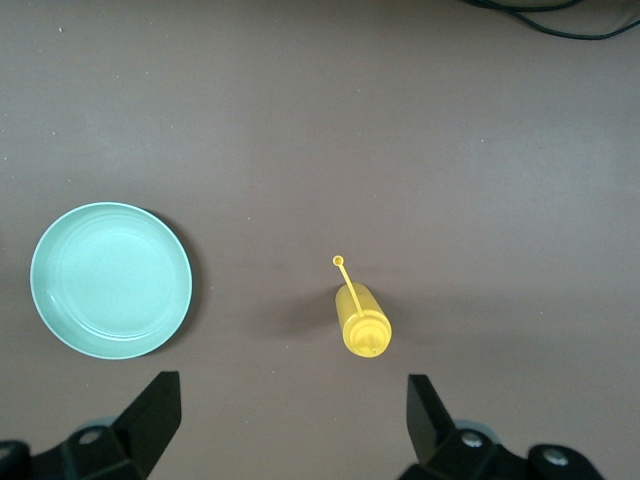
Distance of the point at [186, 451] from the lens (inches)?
20.7 inches
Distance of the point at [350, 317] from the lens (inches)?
14.9 inches
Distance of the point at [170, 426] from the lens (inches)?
5.5 inches
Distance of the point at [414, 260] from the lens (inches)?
20.0 inches
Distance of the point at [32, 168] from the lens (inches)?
19.2 inches
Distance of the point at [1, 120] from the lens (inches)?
18.9 inches
